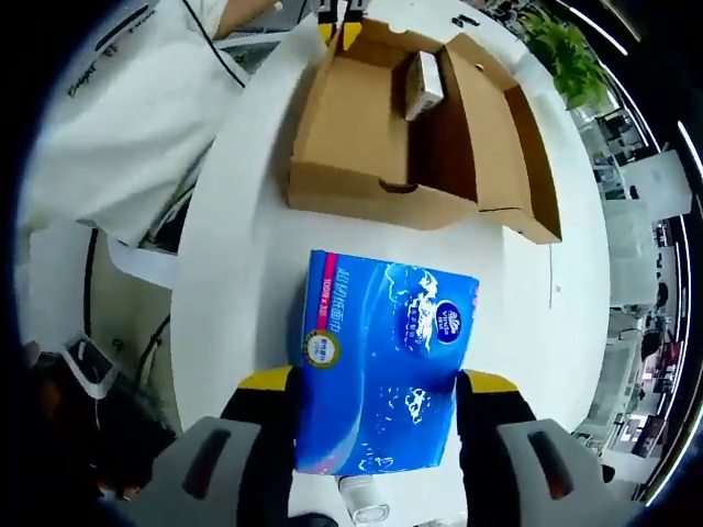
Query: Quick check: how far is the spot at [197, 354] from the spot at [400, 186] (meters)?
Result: The actual distance between the spot at [197, 354] and the spot at [400, 186] is close to 0.248 meters.
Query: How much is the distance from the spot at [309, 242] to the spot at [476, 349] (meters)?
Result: The estimated distance from the spot at [476, 349] to the spot at [309, 242] is 0.249 meters.
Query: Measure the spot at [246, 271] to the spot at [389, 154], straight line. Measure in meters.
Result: A string stretched from the spot at [246, 271] to the spot at [389, 154] would measure 0.210 meters.
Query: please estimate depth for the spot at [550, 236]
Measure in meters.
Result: From the viewpoint of this photo, the spot at [550, 236] is 0.208 meters away.
